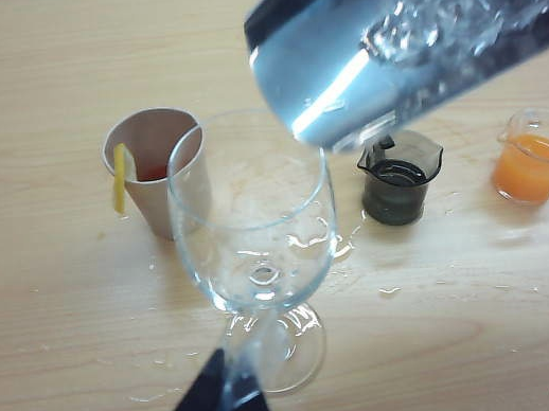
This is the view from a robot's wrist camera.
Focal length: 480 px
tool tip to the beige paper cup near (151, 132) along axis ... 11.3 inches
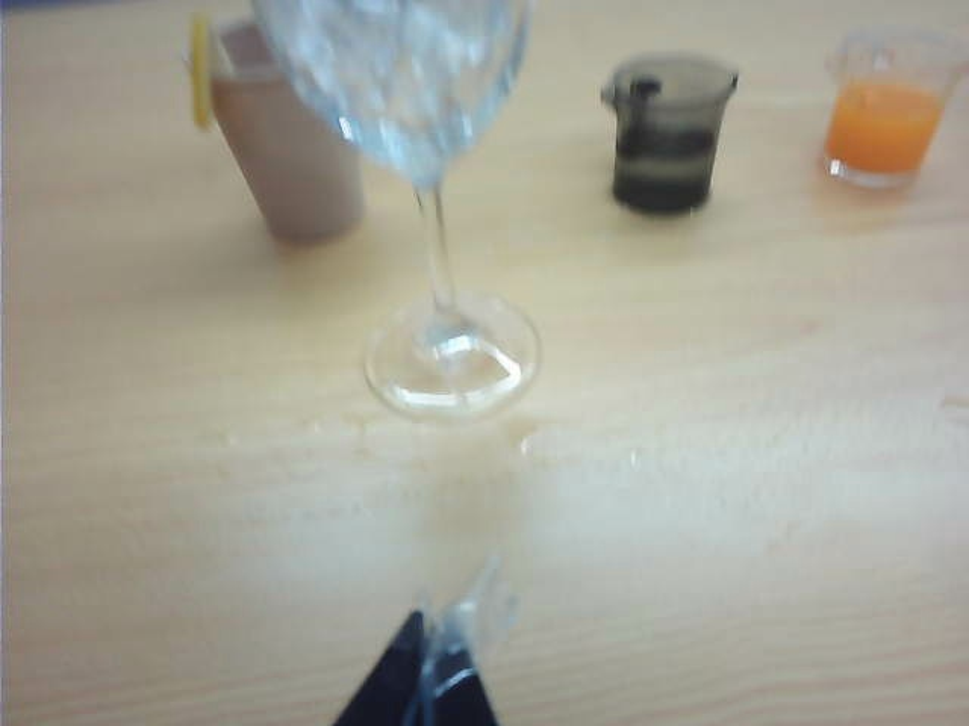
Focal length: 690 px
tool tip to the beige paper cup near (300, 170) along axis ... 10.4 inches
